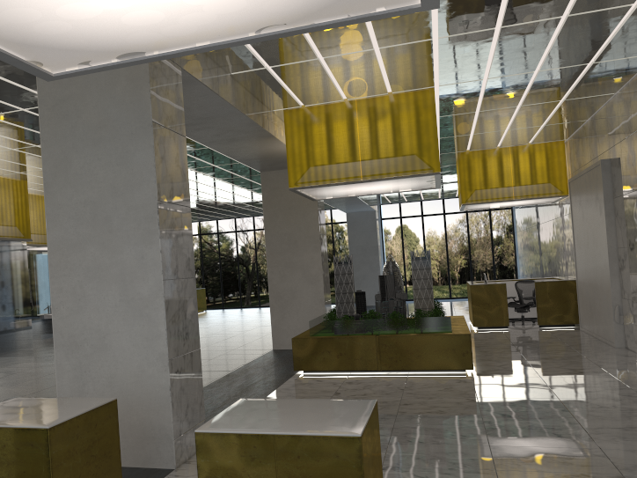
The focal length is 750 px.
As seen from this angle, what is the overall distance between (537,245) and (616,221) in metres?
16.5

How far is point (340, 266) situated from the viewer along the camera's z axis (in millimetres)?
19591

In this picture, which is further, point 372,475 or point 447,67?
point 447,67

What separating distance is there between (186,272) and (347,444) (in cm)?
491

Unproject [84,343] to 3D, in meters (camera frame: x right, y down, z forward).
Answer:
(-2.98, 1.36, 9.37)

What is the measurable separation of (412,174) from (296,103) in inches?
110

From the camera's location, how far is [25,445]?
6187 millimetres

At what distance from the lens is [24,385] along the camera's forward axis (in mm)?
16772

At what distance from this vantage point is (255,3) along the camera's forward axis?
5048 mm

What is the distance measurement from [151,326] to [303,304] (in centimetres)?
1378

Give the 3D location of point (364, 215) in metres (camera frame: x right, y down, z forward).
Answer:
(2.46, -1.34, 45.26)

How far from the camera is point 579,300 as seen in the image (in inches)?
1007

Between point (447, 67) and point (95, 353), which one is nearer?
point (95, 353)

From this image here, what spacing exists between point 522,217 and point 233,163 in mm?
21978

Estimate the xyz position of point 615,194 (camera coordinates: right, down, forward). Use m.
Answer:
(6.77, -1.01, 20.55)

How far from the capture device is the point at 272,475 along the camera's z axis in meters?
5.88

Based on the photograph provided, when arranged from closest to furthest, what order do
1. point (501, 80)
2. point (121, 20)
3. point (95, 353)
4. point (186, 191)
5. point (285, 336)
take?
point (121, 20), point (95, 353), point (186, 191), point (501, 80), point (285, 336)

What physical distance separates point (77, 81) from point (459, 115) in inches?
496

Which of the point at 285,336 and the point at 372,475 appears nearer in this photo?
the point at 372,475

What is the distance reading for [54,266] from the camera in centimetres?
946

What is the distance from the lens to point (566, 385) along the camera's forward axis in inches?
597

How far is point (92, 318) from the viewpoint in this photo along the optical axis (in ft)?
30.7

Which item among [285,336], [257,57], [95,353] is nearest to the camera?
[95,353]
